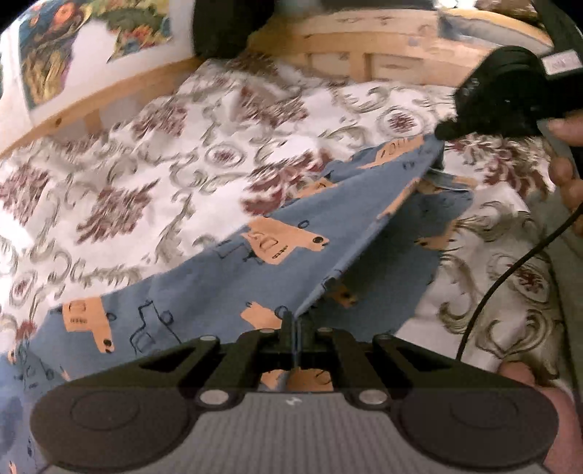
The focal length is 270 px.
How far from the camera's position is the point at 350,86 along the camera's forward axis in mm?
422

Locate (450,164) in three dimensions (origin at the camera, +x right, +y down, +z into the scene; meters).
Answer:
(0.205, -0.116, 0.300)

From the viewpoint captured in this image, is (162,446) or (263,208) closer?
(162,446)

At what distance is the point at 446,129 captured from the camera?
16.8 centimetres

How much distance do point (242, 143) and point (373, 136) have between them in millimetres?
219

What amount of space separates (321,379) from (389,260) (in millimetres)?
120

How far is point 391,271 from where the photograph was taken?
0.217m

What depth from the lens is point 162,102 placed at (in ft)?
1.990

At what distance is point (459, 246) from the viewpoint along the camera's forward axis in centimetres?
20.0

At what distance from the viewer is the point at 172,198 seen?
352 millimetres

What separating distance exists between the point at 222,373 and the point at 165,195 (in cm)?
35.7

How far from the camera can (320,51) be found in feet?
1.859

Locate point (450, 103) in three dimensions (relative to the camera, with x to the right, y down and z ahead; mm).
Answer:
(244, -236, 326)

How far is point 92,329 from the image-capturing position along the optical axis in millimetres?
178

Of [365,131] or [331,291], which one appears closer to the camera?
[331,291]

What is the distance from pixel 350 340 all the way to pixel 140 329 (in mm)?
174

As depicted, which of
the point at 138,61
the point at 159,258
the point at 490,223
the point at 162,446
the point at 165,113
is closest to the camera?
the point at 162,446

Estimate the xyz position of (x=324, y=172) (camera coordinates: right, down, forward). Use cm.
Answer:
(3.8, -10.2, 33.2)

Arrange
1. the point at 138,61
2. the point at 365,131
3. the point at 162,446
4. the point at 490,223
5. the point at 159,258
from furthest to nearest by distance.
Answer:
the point at 138,61 → the point at 365,131 → the point at 159,258 → the point at 490,223 → the point at 162,446

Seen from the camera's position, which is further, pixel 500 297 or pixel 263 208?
pixel 263 208

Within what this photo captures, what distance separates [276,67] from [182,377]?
80.5cm

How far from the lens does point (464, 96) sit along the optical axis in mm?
124

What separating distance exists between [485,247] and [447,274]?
0.052 metres
